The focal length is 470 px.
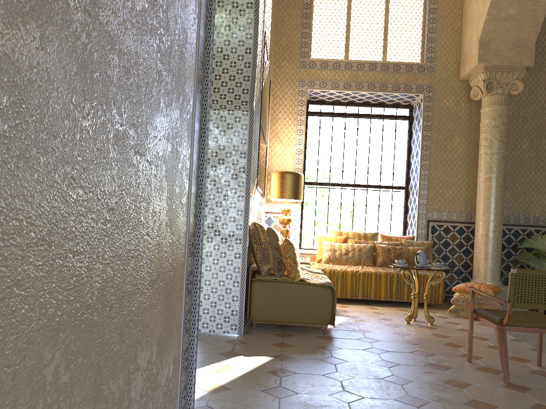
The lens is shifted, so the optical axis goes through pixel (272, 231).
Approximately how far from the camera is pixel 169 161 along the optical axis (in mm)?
2284

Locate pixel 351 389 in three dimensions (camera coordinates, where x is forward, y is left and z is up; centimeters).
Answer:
(448, -75, -151)

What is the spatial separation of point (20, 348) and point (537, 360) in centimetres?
614

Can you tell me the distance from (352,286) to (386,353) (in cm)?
419

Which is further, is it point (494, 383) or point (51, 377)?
point (494, 383)

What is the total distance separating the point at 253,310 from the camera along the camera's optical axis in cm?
689

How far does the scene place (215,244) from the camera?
653 centimetres

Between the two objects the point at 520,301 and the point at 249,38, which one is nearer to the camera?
the point at 520,301

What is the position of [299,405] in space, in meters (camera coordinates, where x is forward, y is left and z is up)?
(4.01, -0.22, -1.48)

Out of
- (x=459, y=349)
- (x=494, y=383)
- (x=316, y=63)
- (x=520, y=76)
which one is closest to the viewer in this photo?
(x=494, y=383)

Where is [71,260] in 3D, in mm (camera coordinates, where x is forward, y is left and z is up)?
(1304, 558, -81)

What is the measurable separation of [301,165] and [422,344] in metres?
6.03

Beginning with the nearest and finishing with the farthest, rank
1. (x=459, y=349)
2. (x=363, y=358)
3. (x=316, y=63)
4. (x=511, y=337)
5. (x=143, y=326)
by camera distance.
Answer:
(x=143, y=326) → (x=363, y=358) → (x=459, y=349) → (x=511, y=337) → (x=316, y=63)

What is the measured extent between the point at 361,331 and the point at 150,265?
224 inches

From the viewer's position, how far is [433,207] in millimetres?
11384

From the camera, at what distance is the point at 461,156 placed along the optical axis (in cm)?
1137

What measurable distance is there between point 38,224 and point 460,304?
9128mm

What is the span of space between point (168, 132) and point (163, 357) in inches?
43.8

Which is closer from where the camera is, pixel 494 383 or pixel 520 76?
pixel 494 383

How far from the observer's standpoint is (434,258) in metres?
11.4

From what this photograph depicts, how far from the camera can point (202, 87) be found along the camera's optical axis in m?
2.96

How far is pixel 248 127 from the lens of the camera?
256 inches

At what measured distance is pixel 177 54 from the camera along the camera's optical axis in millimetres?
2328
